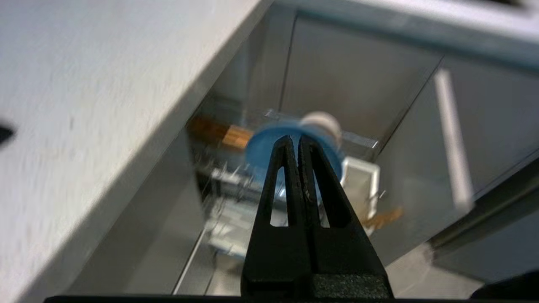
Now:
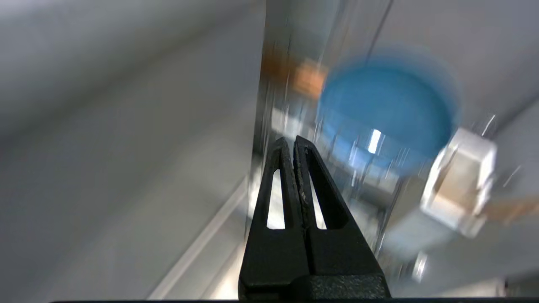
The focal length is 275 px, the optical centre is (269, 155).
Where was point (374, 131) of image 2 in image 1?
hidden
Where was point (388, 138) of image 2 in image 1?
hidden
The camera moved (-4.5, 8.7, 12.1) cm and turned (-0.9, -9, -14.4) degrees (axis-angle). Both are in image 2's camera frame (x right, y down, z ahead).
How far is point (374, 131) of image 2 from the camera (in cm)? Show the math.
Same point in image 1: hidden, so can't triangulate
Depth by eye ≈ 47.0 cm
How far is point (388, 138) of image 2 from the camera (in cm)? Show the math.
Same point in image 1: hidden, so can't triangulate
Depth by eye ≈ 46.4 cm
